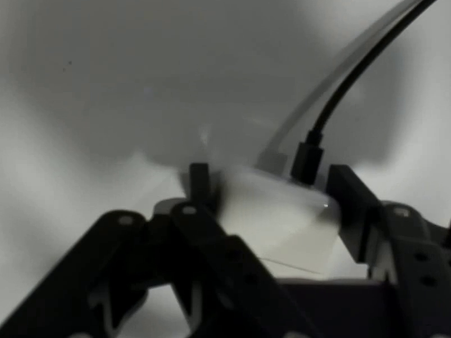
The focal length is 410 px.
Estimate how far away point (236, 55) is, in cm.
17.0
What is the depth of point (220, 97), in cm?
17.2
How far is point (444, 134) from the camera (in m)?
0.172
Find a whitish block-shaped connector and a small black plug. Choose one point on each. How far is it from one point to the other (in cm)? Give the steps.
Whitish block-shaped connector: pixel (279, 220), depth ≈ 14.9 cm
Small black plug: pixel (307, 163), depth ≈ 16.0 cm
Difference in the image plane ≈ 2.4 cm
Depth difference = 16.0 − 14.9 = 1.1 cm
Distance = √(difference in the image plane² + depth difference²) = √(2.4² + 1.1²) = 2.6 cm
